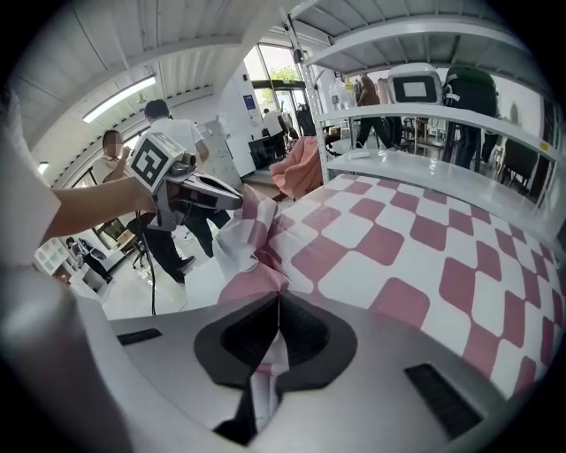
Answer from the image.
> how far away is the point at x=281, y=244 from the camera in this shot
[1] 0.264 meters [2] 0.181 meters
1
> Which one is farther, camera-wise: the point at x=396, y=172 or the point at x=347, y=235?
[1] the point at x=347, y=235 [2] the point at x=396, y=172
2
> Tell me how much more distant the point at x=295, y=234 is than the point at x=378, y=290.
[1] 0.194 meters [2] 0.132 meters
2
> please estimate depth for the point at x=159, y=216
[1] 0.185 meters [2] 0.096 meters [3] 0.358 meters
1
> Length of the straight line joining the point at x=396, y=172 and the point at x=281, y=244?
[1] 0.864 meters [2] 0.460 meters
1
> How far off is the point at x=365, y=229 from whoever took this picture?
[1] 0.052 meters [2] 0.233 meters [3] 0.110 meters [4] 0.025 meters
2
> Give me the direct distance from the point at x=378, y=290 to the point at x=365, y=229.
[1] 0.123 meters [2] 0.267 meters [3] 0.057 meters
1
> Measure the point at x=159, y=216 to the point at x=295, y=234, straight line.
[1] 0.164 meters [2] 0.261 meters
2
